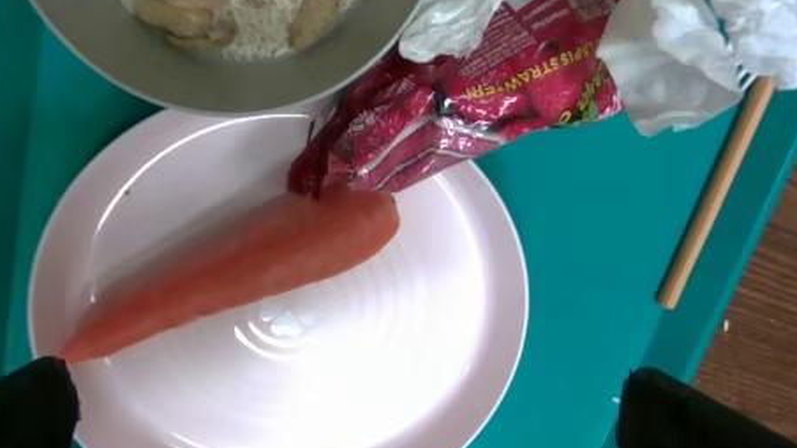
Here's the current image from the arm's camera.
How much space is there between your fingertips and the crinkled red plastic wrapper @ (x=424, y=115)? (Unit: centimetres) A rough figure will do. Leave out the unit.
9
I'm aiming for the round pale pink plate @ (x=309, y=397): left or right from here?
left
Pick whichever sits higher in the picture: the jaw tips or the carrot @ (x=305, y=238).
the carrot @ (x=305, y=238)
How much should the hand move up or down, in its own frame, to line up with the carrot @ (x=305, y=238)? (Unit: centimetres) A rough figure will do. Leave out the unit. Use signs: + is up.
-3
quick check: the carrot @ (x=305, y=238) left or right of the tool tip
left
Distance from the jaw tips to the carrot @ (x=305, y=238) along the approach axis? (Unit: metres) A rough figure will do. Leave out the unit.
0.09
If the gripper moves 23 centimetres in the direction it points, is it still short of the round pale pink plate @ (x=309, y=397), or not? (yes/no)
no
